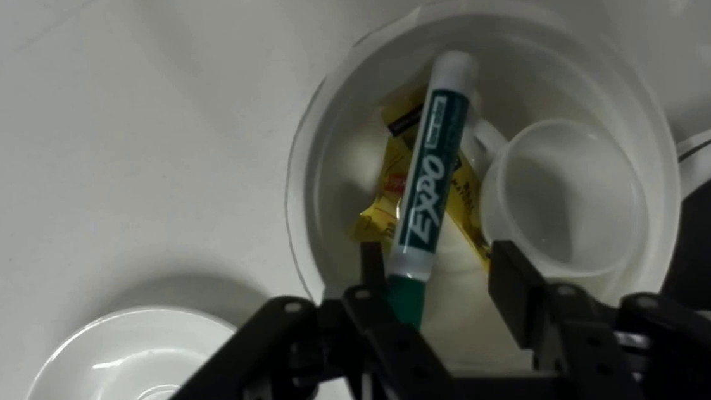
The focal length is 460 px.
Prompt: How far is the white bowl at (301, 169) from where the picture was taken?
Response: Around 17.2 centimeters.

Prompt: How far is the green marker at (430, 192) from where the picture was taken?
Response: Around 16.3 centimeters.

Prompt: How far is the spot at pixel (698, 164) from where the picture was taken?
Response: Around 21.5 centimeters.

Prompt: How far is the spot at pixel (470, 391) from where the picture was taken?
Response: Around 8.7 centimeters.

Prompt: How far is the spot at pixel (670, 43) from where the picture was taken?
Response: Around 23.4 centimeters.

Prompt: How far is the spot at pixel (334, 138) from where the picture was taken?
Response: Around 18.5 centimeters.

